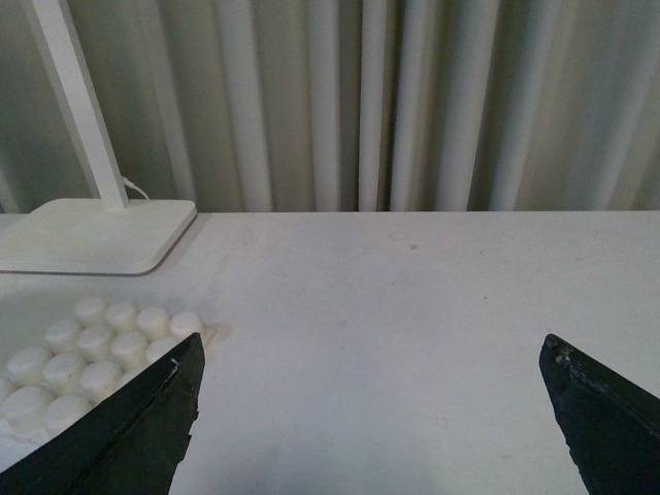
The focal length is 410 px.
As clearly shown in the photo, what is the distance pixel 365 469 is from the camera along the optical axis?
0.248m

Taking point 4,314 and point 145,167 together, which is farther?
point 145,167

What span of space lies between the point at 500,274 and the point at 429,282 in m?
0.078

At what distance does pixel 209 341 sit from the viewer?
0.347 metres

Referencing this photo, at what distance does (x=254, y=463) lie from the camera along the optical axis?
0.253 m

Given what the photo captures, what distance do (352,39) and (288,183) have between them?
0.209m

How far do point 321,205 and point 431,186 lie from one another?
0.519 ft

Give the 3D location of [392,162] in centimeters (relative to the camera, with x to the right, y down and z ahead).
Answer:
(8.3, -12.0, 54.9)

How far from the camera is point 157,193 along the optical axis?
0.608 meters

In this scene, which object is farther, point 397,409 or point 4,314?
point 4,314

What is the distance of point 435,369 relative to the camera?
317 millimetres

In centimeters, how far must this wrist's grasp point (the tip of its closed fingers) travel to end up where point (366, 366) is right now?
23.2

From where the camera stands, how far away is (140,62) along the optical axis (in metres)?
0.511

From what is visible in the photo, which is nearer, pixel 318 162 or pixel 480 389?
pixel 480 389

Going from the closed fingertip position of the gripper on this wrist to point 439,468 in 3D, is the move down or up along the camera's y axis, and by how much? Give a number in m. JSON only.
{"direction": "down", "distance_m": 0.109}

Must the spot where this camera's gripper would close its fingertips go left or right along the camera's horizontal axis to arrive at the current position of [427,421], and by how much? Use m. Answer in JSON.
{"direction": "right", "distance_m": 0.058}

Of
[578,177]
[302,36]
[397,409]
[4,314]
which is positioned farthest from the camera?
[578,177]

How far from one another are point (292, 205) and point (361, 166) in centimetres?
12.8

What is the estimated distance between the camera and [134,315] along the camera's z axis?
1.131 ft

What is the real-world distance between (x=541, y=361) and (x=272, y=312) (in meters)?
0.302

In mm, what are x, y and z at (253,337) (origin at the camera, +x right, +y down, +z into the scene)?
(-66, 73, 352)

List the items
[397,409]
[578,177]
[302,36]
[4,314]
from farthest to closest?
[578,177] → [302,36] → [4,314] → [397,409]

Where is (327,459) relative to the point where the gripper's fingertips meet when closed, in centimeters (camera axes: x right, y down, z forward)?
(-1.0, 10.7, 15.4)

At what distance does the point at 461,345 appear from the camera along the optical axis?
13.33 inches

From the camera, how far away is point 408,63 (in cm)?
47.2

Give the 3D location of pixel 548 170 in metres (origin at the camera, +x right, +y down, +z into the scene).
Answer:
(0.297, -0.112, 0.556)

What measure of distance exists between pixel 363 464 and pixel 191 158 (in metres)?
0.463
